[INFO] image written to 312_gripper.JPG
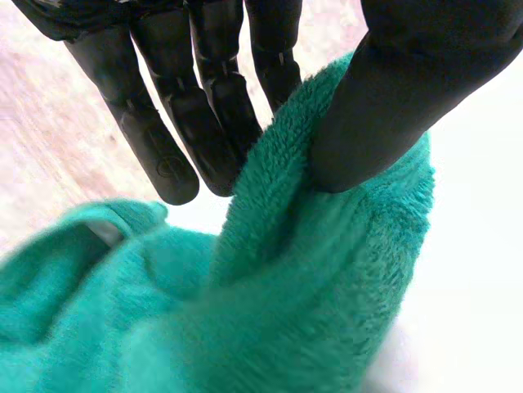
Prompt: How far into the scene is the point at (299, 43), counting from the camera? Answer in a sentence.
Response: I'd estimate 0.784m.

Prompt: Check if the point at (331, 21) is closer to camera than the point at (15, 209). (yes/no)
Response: No

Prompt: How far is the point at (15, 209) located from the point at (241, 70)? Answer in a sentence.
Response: It's about 0.494m.

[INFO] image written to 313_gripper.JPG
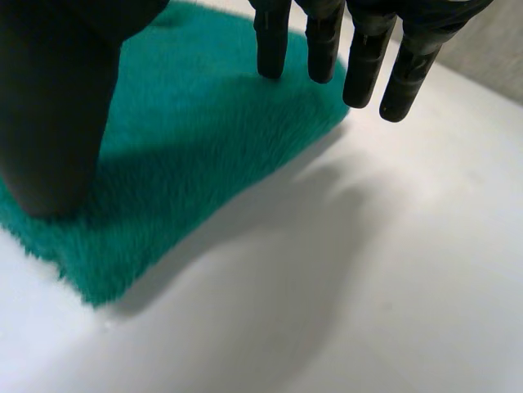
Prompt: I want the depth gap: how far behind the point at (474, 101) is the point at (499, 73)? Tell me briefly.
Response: 0.067m farther.

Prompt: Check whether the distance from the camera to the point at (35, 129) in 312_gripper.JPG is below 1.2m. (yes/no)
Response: Yes

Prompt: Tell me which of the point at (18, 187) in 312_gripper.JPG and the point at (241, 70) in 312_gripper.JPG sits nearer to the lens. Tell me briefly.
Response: Should be the point at (18, 187) in 312_gripper.JPG.

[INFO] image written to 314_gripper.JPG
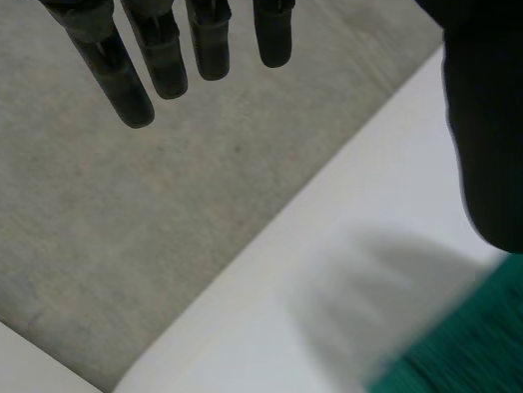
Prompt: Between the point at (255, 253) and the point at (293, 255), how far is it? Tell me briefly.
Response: Around 0.108m.

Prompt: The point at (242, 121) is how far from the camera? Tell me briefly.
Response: 0.514m or so.

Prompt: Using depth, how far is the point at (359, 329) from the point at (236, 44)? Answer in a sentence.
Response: The distance is about 0.397m.

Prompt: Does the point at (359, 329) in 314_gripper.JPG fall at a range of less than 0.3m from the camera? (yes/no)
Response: Yes

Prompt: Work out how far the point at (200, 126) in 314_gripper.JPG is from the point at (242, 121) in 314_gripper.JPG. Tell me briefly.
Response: Close to 0.054m.

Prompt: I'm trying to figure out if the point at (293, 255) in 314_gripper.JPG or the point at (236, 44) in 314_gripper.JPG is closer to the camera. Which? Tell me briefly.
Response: Closer: the point at (293, 255) in 314_gripper.JPG

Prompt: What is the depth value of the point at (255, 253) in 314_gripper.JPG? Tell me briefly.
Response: Estimated at 0.479m.

